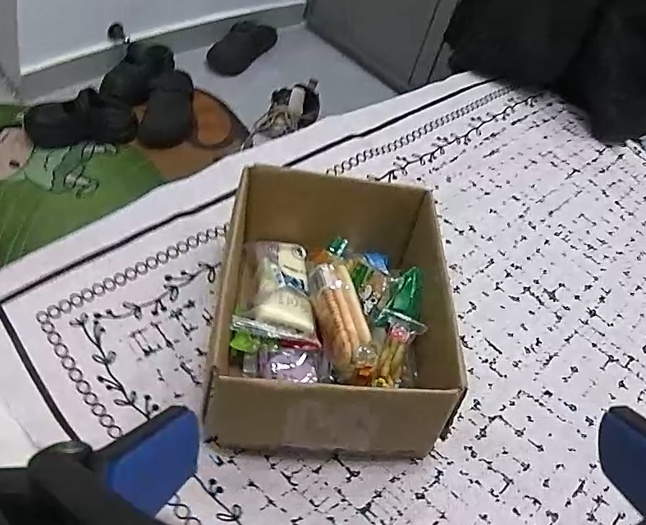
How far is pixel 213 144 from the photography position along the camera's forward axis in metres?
1.312

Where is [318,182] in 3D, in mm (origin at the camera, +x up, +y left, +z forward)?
(63, 4, 481)

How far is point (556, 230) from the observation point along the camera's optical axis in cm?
61.7

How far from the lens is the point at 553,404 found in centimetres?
46.7

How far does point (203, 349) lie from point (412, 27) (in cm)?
129.9

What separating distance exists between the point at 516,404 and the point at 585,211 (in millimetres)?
292

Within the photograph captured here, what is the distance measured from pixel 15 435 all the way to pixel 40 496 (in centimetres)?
34.1

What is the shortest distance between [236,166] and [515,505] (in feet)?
1.299

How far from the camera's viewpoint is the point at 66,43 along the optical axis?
4.262 ft

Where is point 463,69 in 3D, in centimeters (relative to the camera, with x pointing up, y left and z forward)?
(28.5, -20.1, 84.7)

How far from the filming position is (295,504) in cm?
38.3

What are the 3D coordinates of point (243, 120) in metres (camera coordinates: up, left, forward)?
(0.327, 0.189, 1.386)

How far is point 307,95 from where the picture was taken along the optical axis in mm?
1284

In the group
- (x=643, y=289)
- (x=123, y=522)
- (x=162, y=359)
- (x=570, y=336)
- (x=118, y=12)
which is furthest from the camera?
(x=118, y=12)

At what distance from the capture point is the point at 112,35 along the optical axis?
4.469ft

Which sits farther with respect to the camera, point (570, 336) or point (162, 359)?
point (570, 336)

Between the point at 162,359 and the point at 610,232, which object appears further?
the point at 610,232

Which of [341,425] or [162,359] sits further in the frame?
[162,359]

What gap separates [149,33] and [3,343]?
4.061ft

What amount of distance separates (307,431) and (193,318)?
14.9 centimetres

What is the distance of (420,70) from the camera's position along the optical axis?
1.556 meters

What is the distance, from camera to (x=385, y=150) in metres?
0.654

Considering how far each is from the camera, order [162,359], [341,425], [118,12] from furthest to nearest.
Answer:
[118,12]
[162,359]
[341,425]
